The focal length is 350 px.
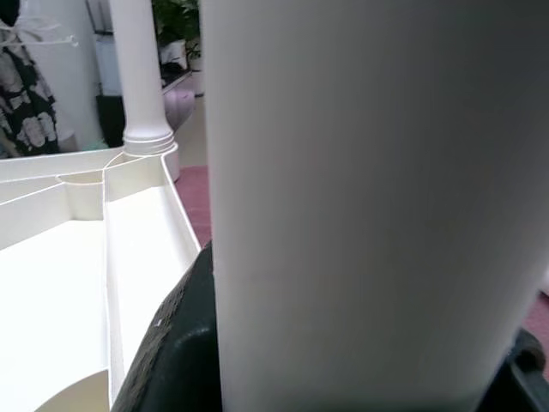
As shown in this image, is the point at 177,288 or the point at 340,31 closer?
the point at 340,31

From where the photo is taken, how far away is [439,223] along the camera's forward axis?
0.174 feet

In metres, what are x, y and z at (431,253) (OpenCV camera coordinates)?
(0.024, 0.008, 0.054)

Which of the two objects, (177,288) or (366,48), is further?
(177,288)

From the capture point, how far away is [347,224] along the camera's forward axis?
55 mm

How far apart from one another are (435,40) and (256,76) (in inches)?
1.02

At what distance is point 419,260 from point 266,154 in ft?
0.096

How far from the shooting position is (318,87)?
52mm

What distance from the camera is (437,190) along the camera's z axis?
5.2 centimetres

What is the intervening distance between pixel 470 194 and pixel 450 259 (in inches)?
0.41

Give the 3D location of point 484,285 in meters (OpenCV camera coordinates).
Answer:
(0.033, 0.013, 0.054)

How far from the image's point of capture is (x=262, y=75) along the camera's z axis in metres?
0.053

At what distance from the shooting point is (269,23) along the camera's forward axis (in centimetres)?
5.2

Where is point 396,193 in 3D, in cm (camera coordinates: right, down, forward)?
(1.8, -0.1, 5.3)

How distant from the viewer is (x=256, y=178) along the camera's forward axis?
5.7 cm

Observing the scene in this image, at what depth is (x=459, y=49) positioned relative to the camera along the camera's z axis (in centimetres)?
4.9

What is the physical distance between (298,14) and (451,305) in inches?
2.01

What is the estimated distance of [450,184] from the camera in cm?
5.2

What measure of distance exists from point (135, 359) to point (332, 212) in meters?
0.047
